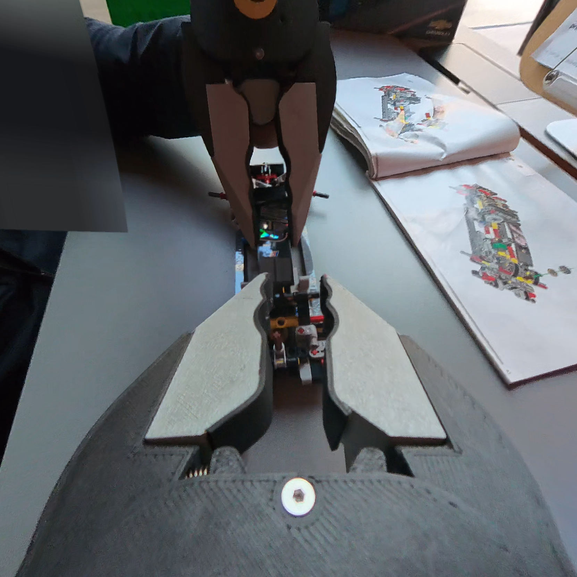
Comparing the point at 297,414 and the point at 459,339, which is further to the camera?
the point at 459,339

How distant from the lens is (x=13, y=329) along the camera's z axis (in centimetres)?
25.9

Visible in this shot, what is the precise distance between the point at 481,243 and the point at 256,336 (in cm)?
27.7

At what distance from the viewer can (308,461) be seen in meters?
0.175

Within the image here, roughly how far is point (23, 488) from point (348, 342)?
0.235 metres

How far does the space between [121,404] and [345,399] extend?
57 millimetres

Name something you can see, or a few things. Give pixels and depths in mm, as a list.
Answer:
- open instruction booklet (526, 260): 258 mm
- clipboard (576, 26): 309 mm

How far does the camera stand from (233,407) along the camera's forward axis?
0.224 feet

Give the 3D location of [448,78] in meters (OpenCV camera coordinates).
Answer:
(0.295, -0.379, 0.524)

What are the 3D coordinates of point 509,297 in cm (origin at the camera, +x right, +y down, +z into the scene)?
(19.3, 0.9, 23.6)

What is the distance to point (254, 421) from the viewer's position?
0.069 metres

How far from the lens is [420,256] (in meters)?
0.270

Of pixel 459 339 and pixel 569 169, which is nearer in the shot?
pixel 459 339

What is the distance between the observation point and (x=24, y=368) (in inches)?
10.42

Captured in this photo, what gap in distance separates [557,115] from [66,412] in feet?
2.266

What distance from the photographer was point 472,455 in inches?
2.22

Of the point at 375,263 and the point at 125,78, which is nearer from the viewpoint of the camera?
the point at 375,263

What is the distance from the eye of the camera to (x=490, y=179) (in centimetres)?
32.8
